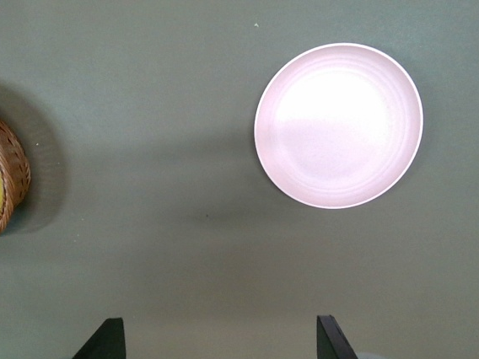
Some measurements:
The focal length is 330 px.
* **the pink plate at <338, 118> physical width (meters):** 0.198
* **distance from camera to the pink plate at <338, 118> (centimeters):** 40.5
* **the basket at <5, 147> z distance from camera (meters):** 0.472
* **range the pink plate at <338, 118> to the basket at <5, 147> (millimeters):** 471
